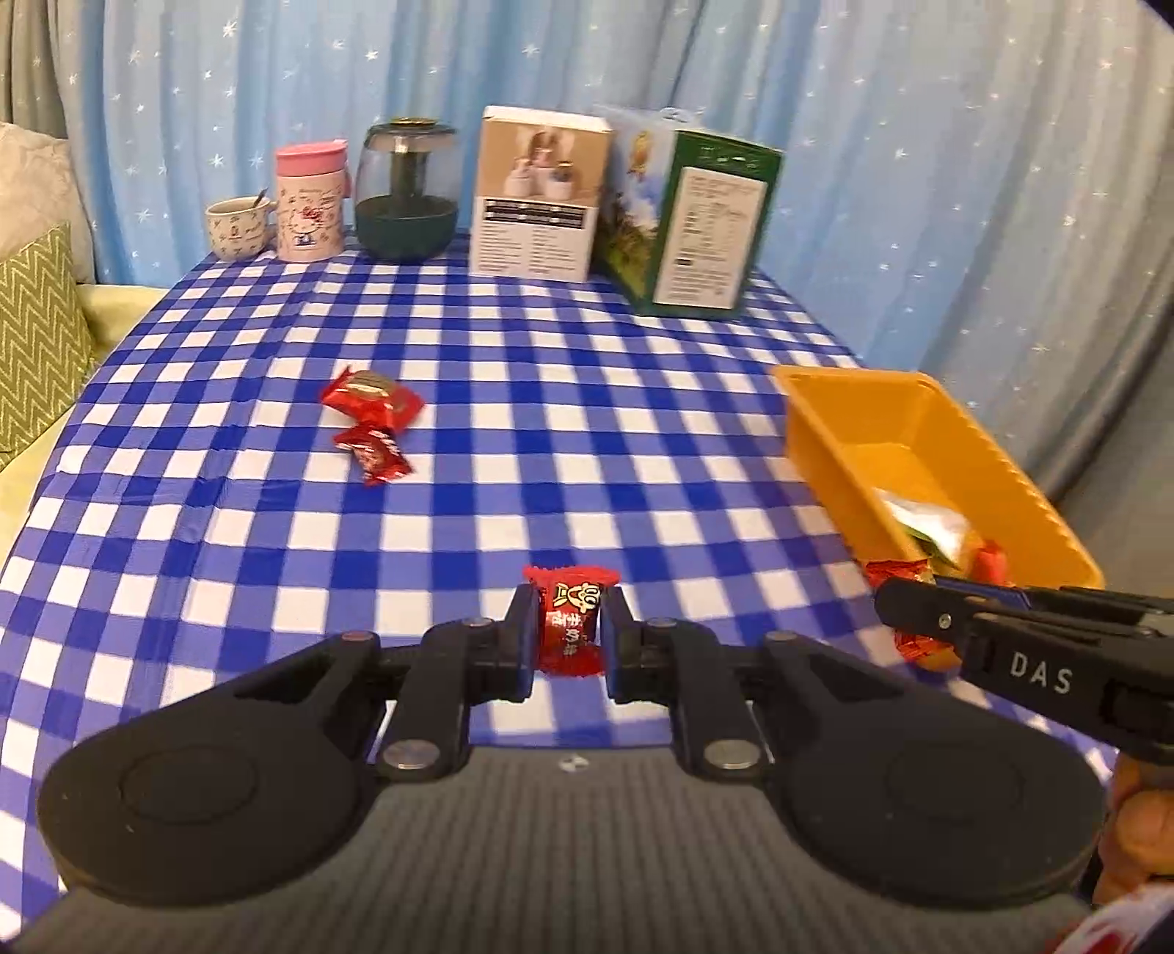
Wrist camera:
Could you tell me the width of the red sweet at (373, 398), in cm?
3.7 cm
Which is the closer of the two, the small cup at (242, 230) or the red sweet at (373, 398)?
The red sweet
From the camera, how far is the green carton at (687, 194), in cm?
47.2 cm
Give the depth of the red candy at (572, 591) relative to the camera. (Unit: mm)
148 mm
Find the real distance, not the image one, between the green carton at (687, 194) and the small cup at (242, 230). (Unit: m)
0.506 m
